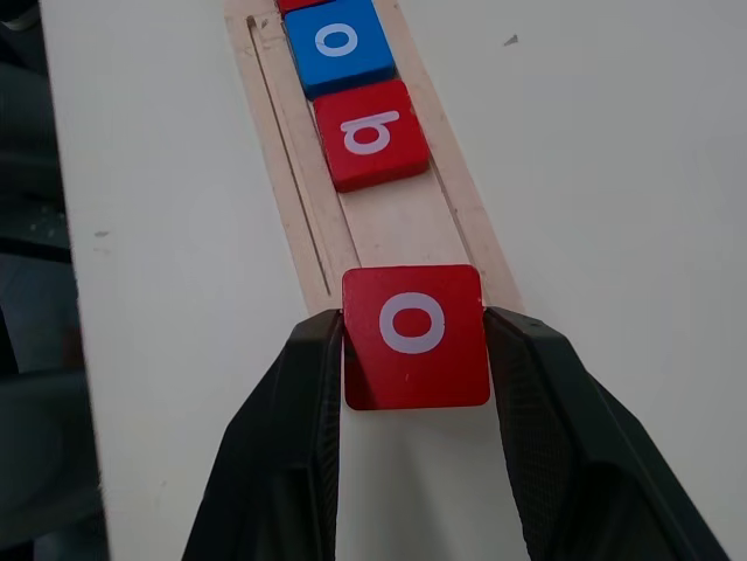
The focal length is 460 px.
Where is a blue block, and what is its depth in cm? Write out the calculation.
Position in the image: (339, 40)
Opposite edges: (296, 56), (384, 34)
Apparent span = sqrt((384 - 296)**2 + (56 - 34)**2) = 91 px
Physical span ~ 2.8 cm
Depth = focal length * physical span / apparent span = 460 * 2.8 / 91 = 14.2 cm
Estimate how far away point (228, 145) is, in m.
0.17
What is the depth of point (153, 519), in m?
0.14
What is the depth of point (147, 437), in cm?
14.2
